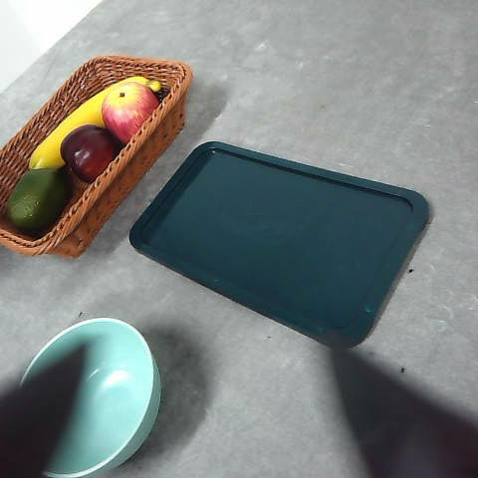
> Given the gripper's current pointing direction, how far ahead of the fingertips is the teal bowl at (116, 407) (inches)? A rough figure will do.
8 inches
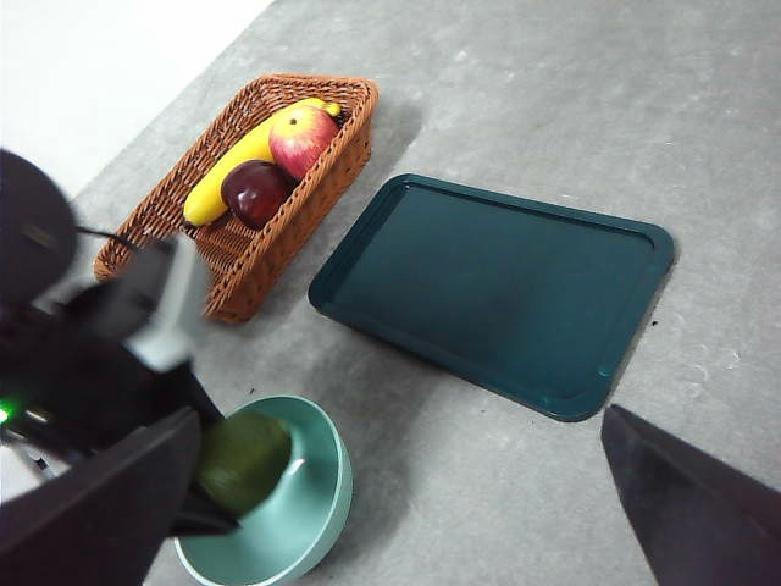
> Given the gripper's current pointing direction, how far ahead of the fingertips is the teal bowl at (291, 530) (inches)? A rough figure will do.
7 inches
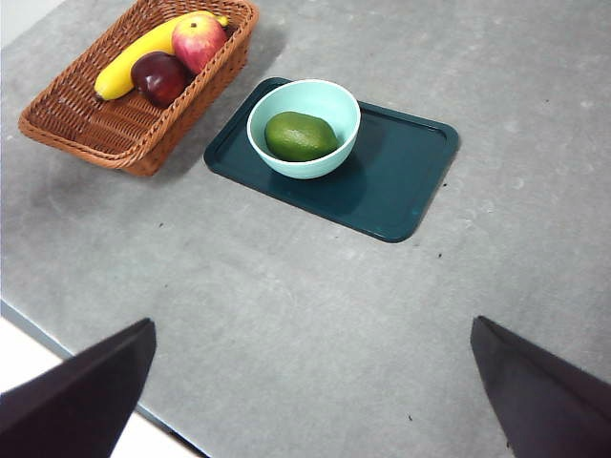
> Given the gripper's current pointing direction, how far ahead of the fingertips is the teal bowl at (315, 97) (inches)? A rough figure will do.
16 inches
